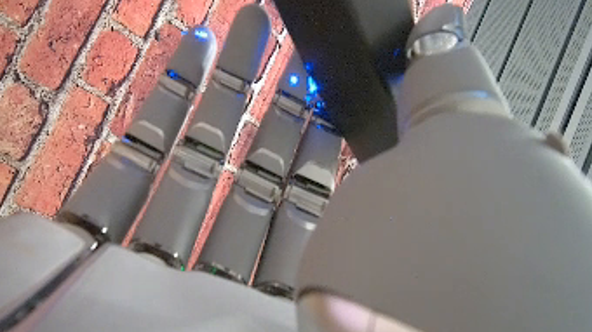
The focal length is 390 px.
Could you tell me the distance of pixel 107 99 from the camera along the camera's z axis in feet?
1.82

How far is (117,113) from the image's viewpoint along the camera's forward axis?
1.856 ft

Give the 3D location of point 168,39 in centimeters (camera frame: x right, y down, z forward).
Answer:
(-20.4, -18.5, 59.7)

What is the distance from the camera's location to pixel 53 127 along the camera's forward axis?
51.7 centimetres

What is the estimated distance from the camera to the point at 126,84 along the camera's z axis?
56.9 centimetres

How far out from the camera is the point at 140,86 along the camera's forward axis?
0.58 metres

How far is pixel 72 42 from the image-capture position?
0.52 meters

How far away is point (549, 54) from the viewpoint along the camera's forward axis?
1.58 m

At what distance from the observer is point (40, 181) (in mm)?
515

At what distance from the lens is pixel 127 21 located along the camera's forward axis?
1.839 ft

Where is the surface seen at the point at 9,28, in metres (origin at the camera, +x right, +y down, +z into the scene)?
(-0.381, -0.169, 0.478)

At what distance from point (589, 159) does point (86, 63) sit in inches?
57.09

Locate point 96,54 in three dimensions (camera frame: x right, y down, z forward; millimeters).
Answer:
(-293, -150, 540)
